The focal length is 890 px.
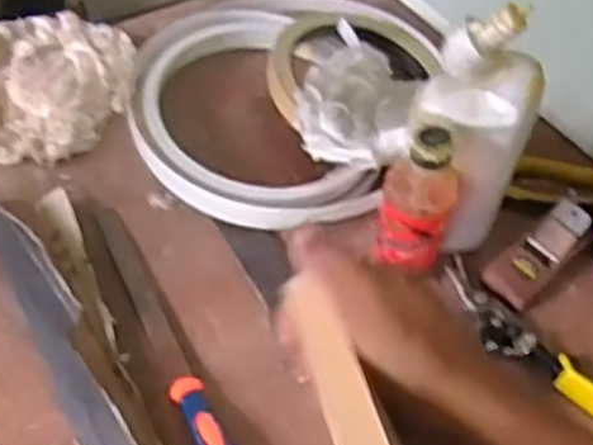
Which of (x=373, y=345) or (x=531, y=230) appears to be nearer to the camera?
(x=373, y=345)

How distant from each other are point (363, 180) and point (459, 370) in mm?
458

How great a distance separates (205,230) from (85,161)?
0.458 feet

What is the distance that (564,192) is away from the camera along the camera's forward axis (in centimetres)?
82.0

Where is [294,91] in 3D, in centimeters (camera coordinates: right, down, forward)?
(-0.2, -11.9, 81.8)

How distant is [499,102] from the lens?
0.655m

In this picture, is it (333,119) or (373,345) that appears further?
(333,119)

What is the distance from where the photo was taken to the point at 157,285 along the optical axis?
2.537 feet

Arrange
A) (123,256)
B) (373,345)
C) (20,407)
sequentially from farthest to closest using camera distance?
(123,256), (20,407), (373,345)

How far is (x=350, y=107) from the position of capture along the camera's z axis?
0.818 metres

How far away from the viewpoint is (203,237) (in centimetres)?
80.9

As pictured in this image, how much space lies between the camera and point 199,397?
2.348ft

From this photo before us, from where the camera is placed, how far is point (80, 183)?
84.0cm

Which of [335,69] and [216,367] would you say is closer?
[216,367]

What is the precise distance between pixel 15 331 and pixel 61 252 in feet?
0.264

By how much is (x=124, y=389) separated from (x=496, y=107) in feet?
1.181

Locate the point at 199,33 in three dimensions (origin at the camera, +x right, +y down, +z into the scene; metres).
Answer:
(-0.097, -0.188, 0.894)

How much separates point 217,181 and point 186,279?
0.092 m

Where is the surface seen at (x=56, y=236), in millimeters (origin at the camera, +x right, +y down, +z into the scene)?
(-213, 13, 786)

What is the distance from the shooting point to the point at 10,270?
0.730 m

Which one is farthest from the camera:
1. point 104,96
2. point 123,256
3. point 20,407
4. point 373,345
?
point 104,96

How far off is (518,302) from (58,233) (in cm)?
40.7

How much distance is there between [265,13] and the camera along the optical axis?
0.917m
